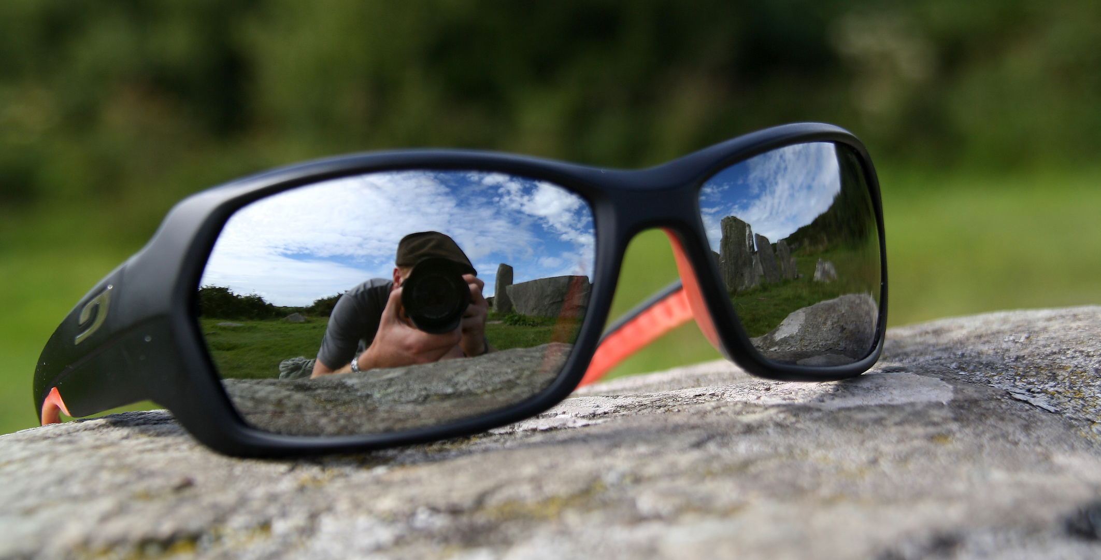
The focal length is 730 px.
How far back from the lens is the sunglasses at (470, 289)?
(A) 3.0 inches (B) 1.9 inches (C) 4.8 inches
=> (C)
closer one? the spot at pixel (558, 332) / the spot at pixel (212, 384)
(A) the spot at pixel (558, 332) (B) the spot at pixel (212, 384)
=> (B)
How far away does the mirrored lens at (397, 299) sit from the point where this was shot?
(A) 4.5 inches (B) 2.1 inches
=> (A)
